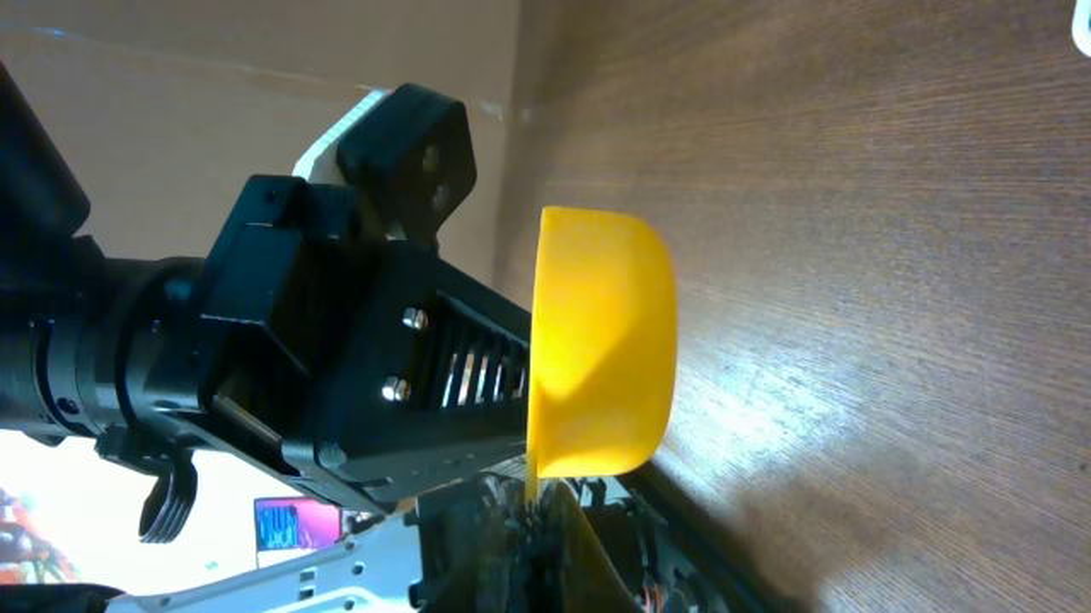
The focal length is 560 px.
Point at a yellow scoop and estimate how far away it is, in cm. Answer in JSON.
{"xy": [604, 324], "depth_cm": 10.0}
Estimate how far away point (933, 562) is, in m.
0.217
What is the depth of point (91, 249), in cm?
16.1
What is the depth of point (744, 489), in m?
0.320
